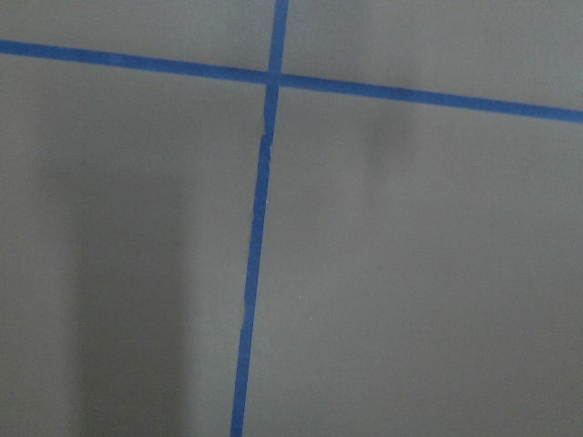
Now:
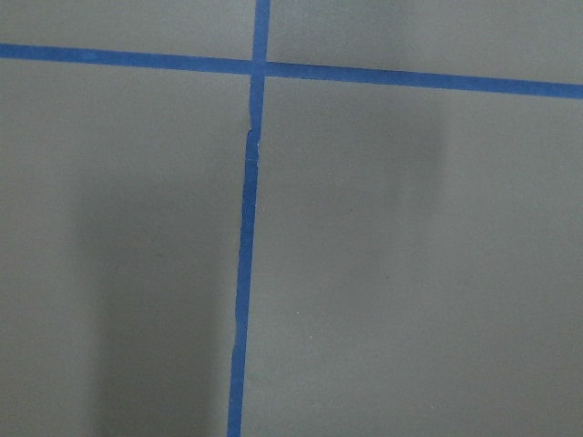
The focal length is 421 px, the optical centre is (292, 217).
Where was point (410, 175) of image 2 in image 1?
[403, 180]
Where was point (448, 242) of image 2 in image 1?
[433, 240]
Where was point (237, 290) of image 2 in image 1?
[247, 277]
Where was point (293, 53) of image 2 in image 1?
[305, 66]
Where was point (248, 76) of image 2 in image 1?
[263, 86]
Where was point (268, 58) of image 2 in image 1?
[282, 71]
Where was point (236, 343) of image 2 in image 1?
[244, 324]
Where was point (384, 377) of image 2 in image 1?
[373, 354]
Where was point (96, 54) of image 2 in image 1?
[123, 58]
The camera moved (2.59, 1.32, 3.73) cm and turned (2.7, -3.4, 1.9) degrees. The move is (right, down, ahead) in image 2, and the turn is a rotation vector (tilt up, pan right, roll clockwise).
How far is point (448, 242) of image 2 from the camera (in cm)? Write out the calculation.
Same point in image 1: (433, 240)
Lens distortion: small
Without the rotation = (433, 240) rotated by (-2.7, 3.4, -1.9) degrees = (463, 255)
Parallax in x = 463 − 448 = 15 px
Pixels from centre = 463 − 292 = 171 px
Depth = (focal length × move right − pixels from centre × move ahead) ÷ parallax = (421 × 2.59 − 171 × 3.73) ÷ 15 = (1090.39 − 637.83) ÷ 15 = 452.56 ÷ 15 = 30.2 cm
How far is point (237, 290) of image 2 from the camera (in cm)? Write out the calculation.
Same point in image 1: (247, 277)
Lens distortion: small
Without the rotation = (247, 277) rotated by (-2.7, 3.4, -1.9) degrees = (274, 298)
Parallax in x = 274 − 237 = 37 px
Pixels from centre = 274 − 292 = -18 px
Depth = (focal length × move right − pixels from centre × move ahead) ÷ parallax = (421 × 2.59 − (-18) × 3.73) ÷ 37 = (1090.39 − (-67.14)) ÷ 37 = 1157.53 ÷ 37 = 31.3 cm
